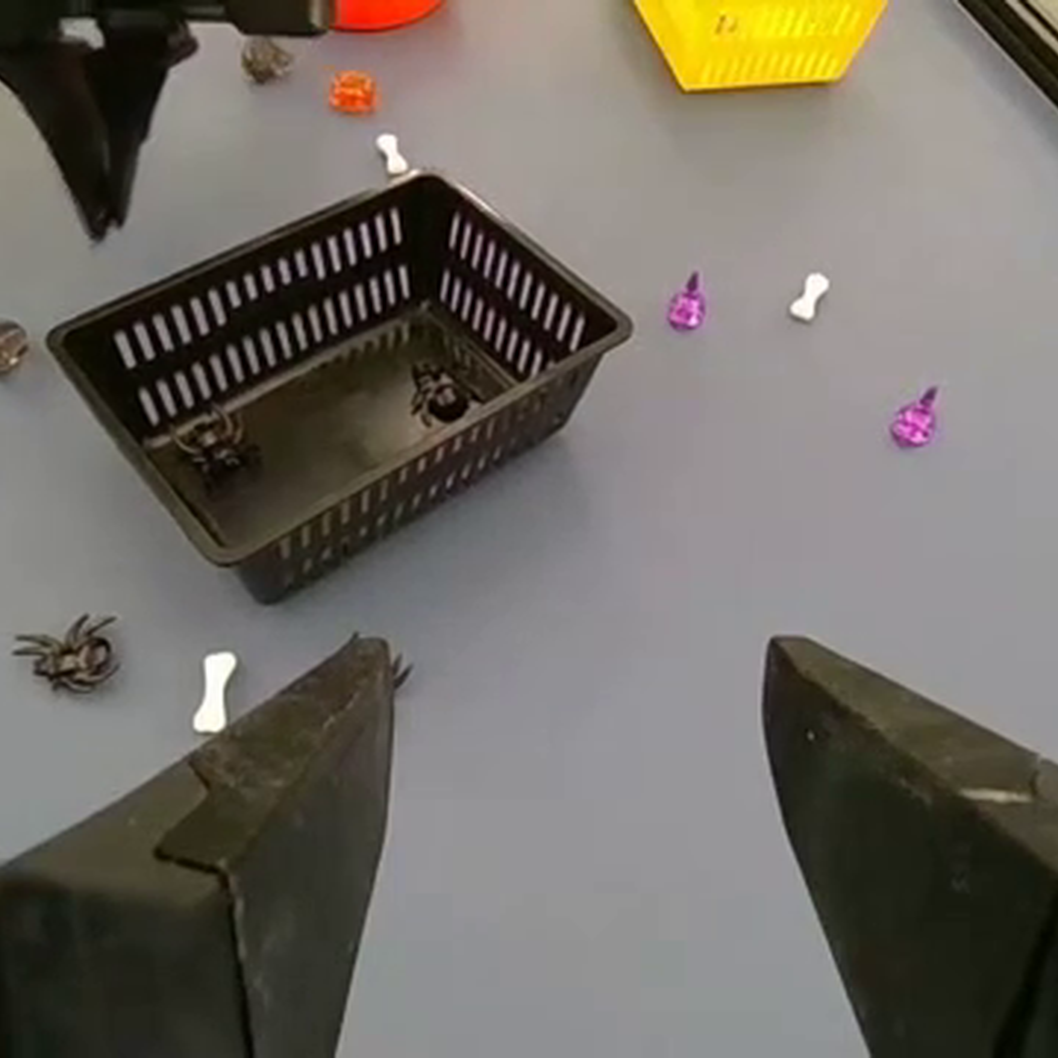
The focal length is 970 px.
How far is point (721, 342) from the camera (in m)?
0.387
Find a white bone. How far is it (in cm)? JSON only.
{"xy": [221, 662], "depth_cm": 29.0}
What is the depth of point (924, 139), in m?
0.478
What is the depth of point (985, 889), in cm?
6.8
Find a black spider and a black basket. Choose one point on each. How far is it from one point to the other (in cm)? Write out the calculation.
Black spider: pixel (216, 445), depth ≈ 33.9 cm
Black basket: pixel (280, 339), depth ≈ 34.9 cm
Difference in the image plane ≈ 4.4 cm
Depth difference = 34.9 - 33.9 = 1.0 cm
Total distance = √(difference in the image plane² + depth difference²) = √(4.4² + 1.0²) = 4.5 cm
